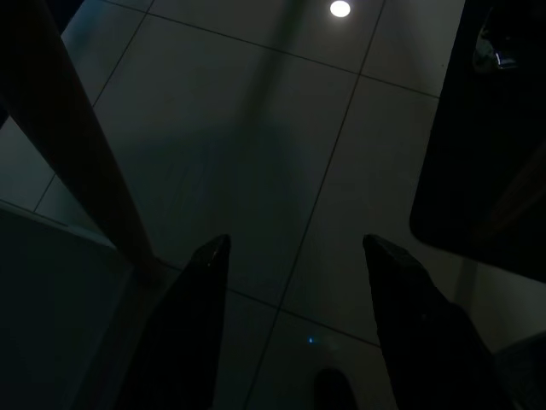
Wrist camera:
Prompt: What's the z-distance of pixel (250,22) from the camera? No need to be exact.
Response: 89 centimeters

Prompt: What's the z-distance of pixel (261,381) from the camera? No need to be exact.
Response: 65 centimeters

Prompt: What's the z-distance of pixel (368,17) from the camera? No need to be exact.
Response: 89 centimeters

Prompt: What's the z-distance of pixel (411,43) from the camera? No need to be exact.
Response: 87 centimeters

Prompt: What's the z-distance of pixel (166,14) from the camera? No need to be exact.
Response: 89 centimeters

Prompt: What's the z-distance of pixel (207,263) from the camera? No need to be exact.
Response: 8 centimeters

